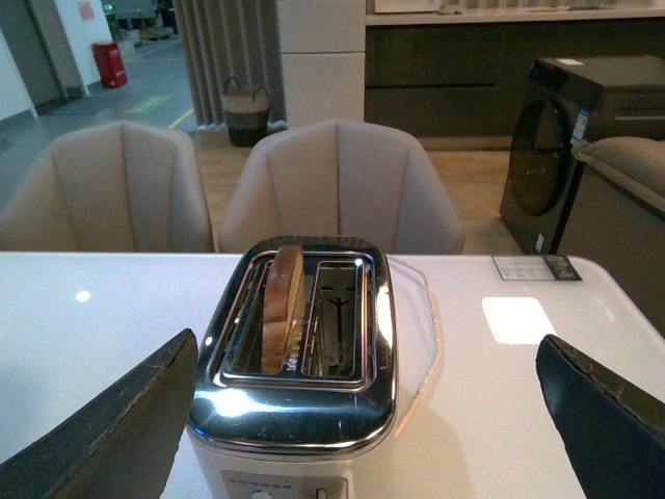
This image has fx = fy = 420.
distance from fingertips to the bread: 0.23 metres
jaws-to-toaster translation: Left: 0.03 metres, down: 0.16 metres and forward: 0.09 metres
